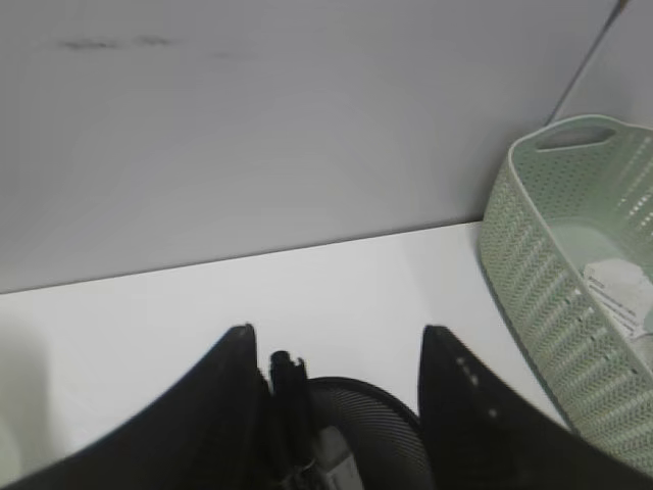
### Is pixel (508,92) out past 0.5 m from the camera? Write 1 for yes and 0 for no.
0

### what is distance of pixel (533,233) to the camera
About 0.290 m.

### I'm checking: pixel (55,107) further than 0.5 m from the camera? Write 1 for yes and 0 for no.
0

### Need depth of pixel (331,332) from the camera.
About 0.316 m.

